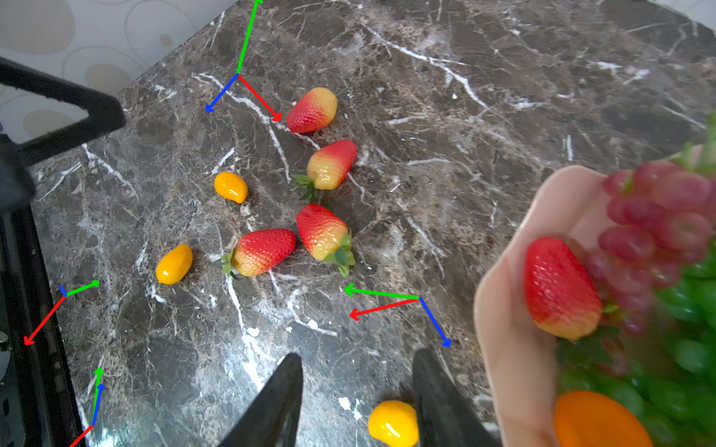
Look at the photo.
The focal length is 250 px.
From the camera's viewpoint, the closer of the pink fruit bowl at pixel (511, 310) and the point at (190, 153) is the pink fruit bowl at pixel (511, 310).
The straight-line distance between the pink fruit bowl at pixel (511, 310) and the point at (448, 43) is 11.2 in.
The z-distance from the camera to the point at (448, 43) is 11.7 in.
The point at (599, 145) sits 9.2 in from the camera.
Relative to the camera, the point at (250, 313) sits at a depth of 9.5 in.
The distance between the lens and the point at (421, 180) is 10.0 in.
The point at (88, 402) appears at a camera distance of 9.6 in.
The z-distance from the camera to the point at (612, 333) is 6.1 in.
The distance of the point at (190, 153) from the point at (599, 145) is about 17.5 in.
